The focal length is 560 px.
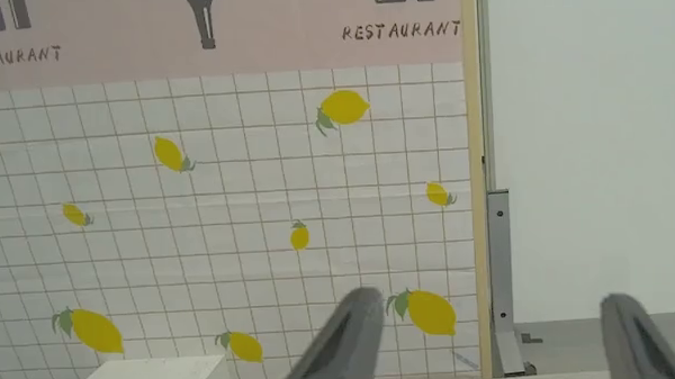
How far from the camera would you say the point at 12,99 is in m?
0.981

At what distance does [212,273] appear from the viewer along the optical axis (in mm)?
987

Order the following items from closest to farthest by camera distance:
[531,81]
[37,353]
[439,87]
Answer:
1. [439,87]
2. [531,81]
3. [37,353]

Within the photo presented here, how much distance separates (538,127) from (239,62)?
51.3 centimetres

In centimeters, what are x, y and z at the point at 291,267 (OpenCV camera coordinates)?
(-7.3, 13.1, 95.5)

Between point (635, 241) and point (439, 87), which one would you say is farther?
point (635, 241)

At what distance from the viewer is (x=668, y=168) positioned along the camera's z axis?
94.3cm

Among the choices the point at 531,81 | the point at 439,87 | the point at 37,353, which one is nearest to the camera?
the point at 439,87

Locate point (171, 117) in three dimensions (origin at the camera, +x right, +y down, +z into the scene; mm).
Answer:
(-243, -105, 937)

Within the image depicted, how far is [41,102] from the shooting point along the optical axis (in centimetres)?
97.3

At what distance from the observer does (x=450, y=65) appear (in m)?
0.828

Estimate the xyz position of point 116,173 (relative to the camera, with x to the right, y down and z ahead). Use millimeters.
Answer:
(-338, -20, 977)

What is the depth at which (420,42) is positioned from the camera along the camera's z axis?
0.832 metres

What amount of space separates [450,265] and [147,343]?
55.4cm

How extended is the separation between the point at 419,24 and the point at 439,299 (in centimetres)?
43.6

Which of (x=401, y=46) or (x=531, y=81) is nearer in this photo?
(x=401, y=46)

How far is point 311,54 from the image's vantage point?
0.870 meters

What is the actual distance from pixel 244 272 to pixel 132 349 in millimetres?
265

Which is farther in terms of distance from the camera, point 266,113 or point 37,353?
point 37,353

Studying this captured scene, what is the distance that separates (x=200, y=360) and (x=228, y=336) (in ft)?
0.211

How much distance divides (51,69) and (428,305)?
26.67 inches

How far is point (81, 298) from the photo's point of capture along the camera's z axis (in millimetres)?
1048

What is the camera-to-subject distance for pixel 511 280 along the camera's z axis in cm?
105.4
